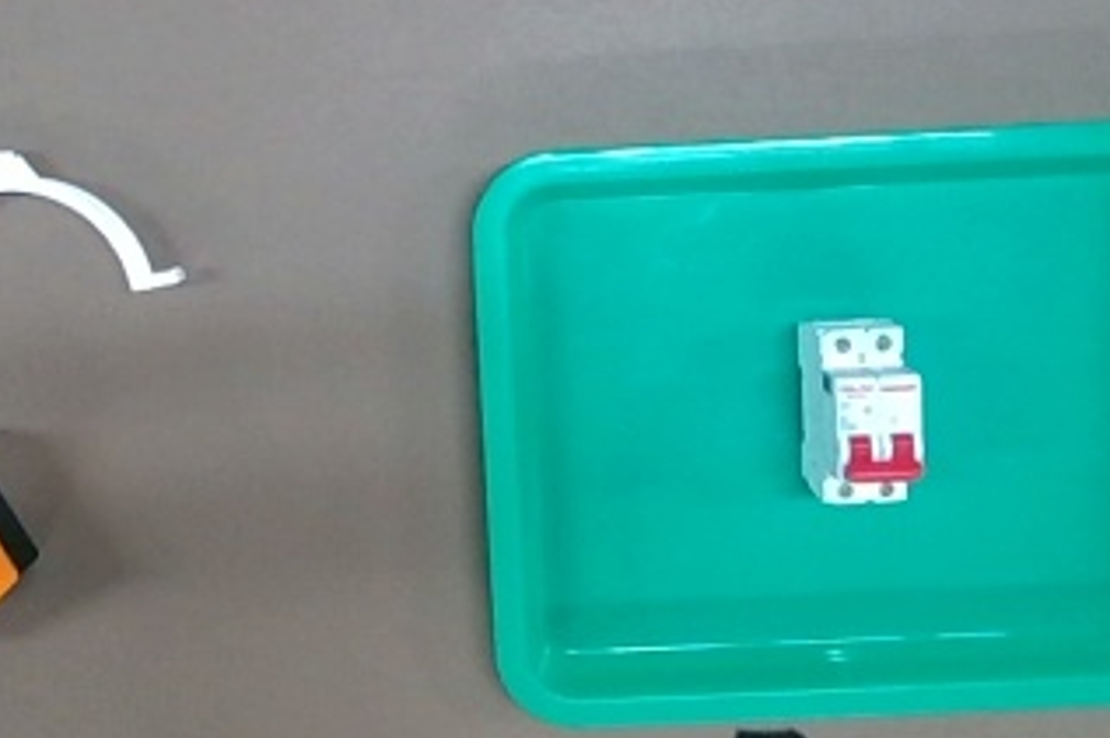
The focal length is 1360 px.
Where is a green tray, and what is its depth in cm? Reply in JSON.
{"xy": [1052, 260], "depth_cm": 60.9}
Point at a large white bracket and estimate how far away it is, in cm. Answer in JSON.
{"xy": [1, 173], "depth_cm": 61.7}
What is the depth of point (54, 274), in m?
0.63
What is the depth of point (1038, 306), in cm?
61.2
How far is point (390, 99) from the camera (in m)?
0.61
